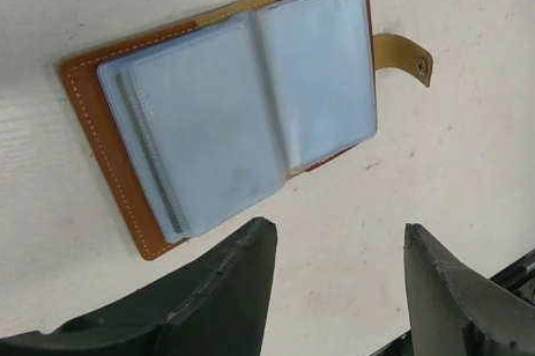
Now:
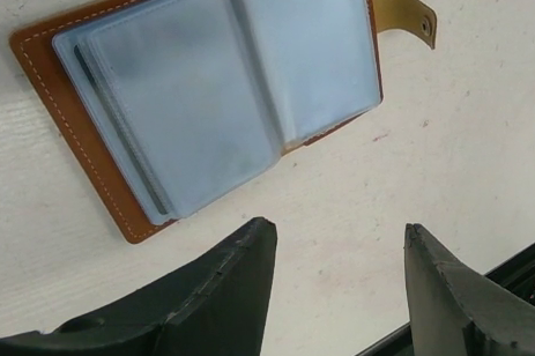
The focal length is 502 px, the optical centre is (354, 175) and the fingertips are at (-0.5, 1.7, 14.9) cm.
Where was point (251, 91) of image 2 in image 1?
[265, 121]
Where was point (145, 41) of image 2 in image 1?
[178, 73]
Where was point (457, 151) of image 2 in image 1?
[438, 181]
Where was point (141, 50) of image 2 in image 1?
[174, 81]
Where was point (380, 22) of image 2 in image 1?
[379, 61]
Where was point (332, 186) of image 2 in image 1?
[327, 211]
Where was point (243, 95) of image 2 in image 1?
[258, 124]
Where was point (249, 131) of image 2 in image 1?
[260, 158]
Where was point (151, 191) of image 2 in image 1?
[169, 210]
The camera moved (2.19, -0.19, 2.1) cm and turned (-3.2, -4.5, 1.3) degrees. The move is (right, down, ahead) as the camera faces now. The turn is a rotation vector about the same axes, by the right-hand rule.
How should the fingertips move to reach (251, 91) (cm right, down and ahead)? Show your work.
Match in image 1: (265, 121)
Lens distortion: small
With the camera's turn undone = (265, 121) rotated by (3.2, 4.5, -1.3) degrees = (303, 95)
Shift in x = 303 - 251 = 52 px
Pixels from centre = 303 - 354 = -51 px
Depth = (focal length × move right - pixels from centre × move ahead) / shift = (502 × 2.19 - (-51) × 2.1) / 52 = (1099.38 - (-107.1)) / 52 = 1206.48 / 52 = 23.2 cm
Right of the camera = (x - centre x) × depth / focal length = (251 - 354) × 23.2 / 502 = -4.8 cm
Down from the camera = (y - centre y) × depth / focal length = (91 - 175) × 23.2 / 502 = -3.9 cm
Offset = (right, down, depth) - fingertips = (-4.8, -3.9, 23.2) - (-0.5, 1.7, 14.9) = (-4.3, -5.6, 8.3) cm
Would the fingertips close on that exact spot? no
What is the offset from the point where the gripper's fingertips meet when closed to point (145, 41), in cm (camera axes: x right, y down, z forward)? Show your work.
Match in image 1: (178, 73)
Lens distortion: small
With the camera's turn undone = (178, 73) rotated by (3.2, 4.5, -1.3) degrees = (217, 50)
Shift in x = 217 - 145 = 72 px
Pixels from centre = 217 - 354 = -137 px
Depth = (focal length × move right - pixels from centre × move ahead) / shift = (502 × 2.19 - (-137) × 2.1) / 72 = (1099.38 - (-287.7)) / 72 = 1387.08 / 72 = 19.3 cm
Right of the camera = (x - centre x) × depth / focal length = (145 - 354) × 19.3 / 502 = -8.0 cm
Down from the camera = (y - centre y) × depth / focal length = (41 - 175) × 19.3 / 502 = -5.2 cm
Offset = (right, down, depth) - fingertips = (-8.0, -5.2, 19.3) - (-0.5, 1.7, 14.9) = (-7.5, -6.9, 4.4) cm
Would the fingertips close on that exact spot? no
